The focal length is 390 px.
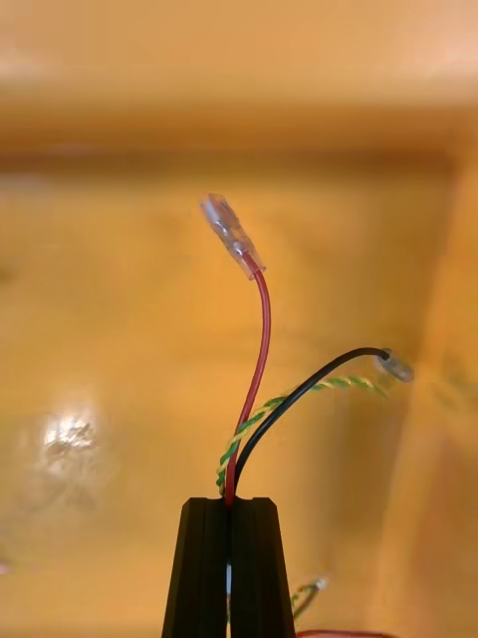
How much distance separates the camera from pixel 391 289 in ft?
0.447

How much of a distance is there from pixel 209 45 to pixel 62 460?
158 millimetres

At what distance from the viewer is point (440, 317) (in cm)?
13.5

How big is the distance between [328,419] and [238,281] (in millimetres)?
67

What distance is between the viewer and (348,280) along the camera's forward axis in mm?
135

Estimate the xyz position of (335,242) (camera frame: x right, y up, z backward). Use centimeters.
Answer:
(3.5, 2.5, -13.0)

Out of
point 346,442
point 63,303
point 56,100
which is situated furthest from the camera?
point 346,442

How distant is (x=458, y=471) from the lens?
127 mm

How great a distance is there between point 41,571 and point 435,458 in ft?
0.606

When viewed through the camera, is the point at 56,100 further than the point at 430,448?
No

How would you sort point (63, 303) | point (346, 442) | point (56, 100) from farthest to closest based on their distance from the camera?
point (346, 442) → point (63, 303) → point (56, 100)

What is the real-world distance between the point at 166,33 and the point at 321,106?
0.157 ft

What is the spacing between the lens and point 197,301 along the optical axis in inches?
5.38

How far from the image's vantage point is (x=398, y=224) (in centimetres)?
12.8

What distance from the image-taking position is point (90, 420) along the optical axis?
0.505ft

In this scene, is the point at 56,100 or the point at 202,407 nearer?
the point at 56,100

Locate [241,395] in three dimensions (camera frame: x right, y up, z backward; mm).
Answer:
(4, -29, -151)

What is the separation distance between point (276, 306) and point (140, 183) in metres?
0.060

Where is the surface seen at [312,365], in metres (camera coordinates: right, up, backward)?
(0.030, -0.017, -0.147)

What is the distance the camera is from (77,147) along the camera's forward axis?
118 mm

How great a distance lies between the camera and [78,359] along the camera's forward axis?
0.473 feet

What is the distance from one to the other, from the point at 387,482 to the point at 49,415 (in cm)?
14.3

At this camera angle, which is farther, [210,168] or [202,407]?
[202,407]
